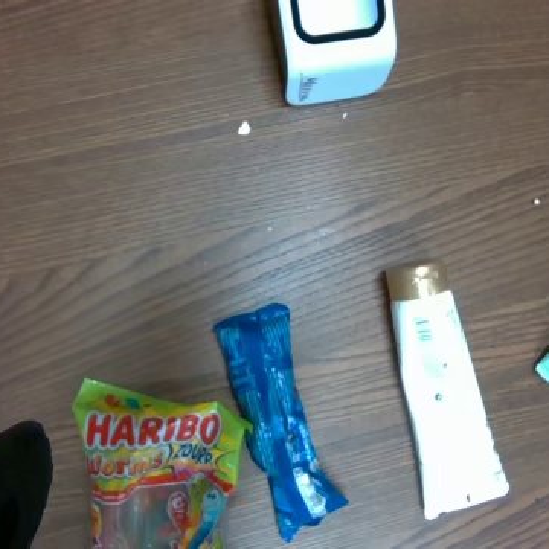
Input: To guard the packet seen at 160,444 against a sideways collision with the white tube, on which side of the packet seen at 160,444 should a bumper go, right or left?
Output: right
Input: To avoid crossing, the arm entering from the image's left edge should take which object, the white tube or the packet seen at 160,444?
Output: the packet
